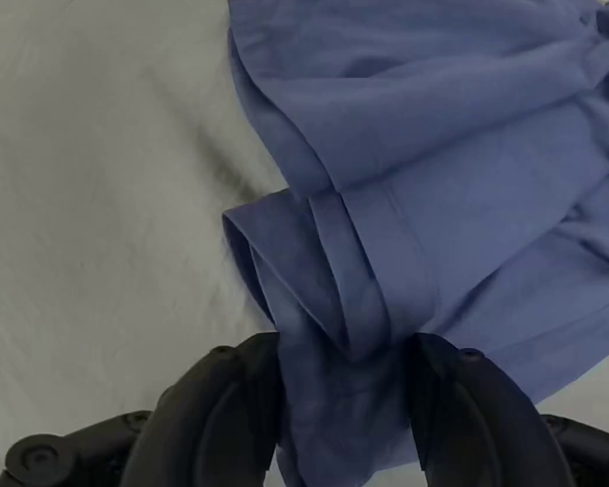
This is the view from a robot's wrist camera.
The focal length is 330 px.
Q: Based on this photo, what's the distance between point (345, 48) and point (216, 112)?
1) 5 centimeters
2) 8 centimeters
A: 2)
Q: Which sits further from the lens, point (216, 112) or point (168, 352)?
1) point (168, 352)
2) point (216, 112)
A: 2)
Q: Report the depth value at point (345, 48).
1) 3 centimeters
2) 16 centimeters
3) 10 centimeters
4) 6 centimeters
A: 2)
